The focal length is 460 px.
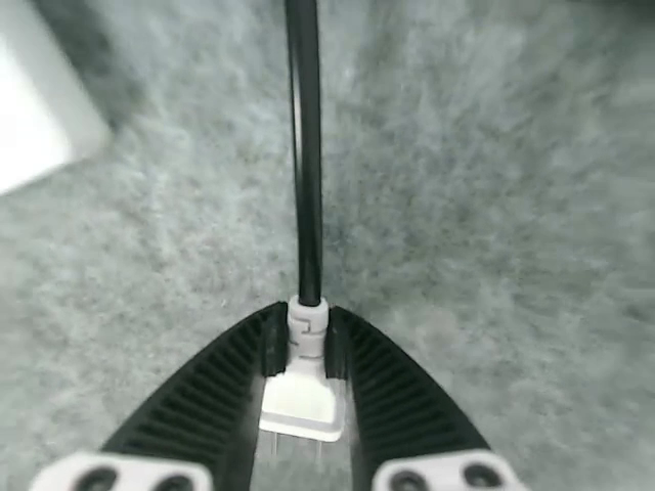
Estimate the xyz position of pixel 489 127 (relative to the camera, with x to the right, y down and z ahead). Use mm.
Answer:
(35, -27, 107)

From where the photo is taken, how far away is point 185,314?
0.438ft

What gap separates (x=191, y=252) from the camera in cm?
12.4

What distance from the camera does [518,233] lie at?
0.391 feet

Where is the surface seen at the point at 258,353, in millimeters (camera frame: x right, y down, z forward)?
(-18, 25, 107)

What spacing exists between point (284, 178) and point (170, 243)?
3.6 centimetres

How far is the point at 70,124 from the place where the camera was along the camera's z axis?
0.306 ft

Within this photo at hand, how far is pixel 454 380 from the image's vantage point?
0.14 m

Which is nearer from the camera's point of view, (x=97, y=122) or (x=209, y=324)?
(x=97, y=122)

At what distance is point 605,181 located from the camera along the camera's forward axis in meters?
0.11

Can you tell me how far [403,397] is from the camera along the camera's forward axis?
9.4 centimetres

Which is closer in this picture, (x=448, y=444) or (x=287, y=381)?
(x=448, y=444)

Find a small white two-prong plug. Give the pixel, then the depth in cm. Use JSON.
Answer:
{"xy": [299, 401], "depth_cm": 13.2}

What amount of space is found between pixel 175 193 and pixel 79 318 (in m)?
0.05

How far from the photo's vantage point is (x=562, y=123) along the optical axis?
0.11m

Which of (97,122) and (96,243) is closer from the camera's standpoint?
(97,122)

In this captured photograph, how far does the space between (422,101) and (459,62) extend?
1.1cm

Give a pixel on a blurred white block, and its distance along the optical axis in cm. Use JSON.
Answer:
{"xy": [31, 113], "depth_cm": 8.8}

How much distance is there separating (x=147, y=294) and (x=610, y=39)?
129 mm
